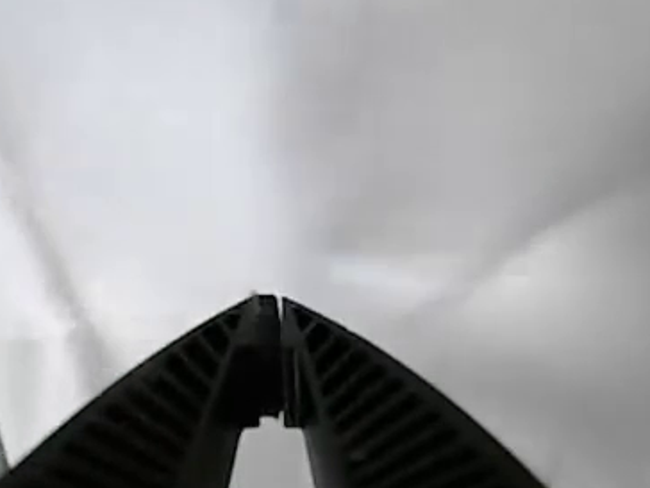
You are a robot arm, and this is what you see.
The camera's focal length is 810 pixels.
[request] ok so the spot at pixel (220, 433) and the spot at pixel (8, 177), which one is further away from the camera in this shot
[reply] The spot at pixel (8, 177) is the more distant one.
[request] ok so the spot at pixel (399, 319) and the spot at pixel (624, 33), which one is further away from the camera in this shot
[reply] The spot at pixel (399, 319) is the more distant one.
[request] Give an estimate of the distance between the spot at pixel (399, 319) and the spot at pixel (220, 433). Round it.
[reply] Somewhere around 5 cm.
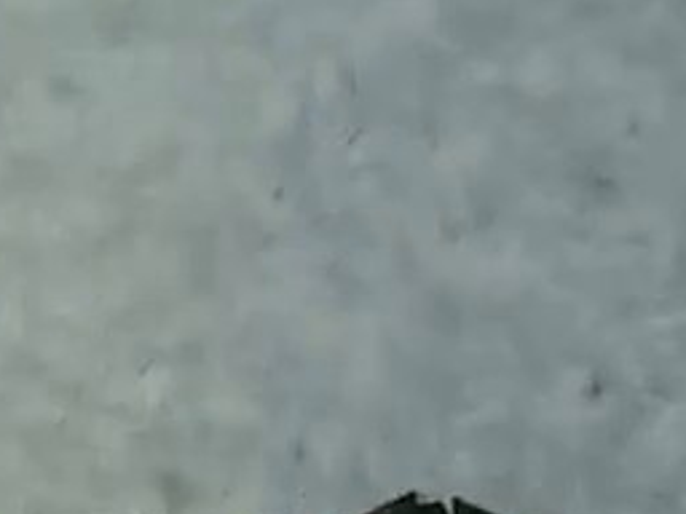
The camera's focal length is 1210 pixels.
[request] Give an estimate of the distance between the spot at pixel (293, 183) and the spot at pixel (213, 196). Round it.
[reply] Somewhere around 2 cm.
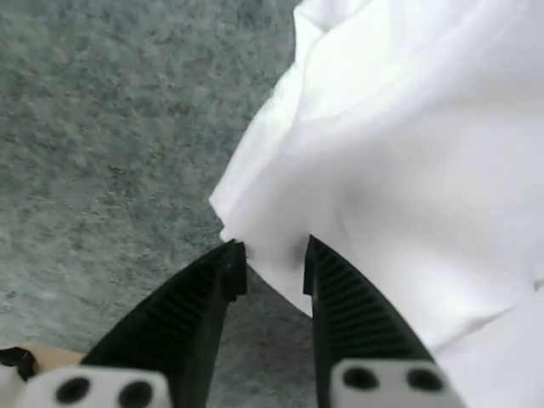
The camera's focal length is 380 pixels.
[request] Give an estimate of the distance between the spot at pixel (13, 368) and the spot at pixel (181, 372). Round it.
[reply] Somewhere around 13 cm.
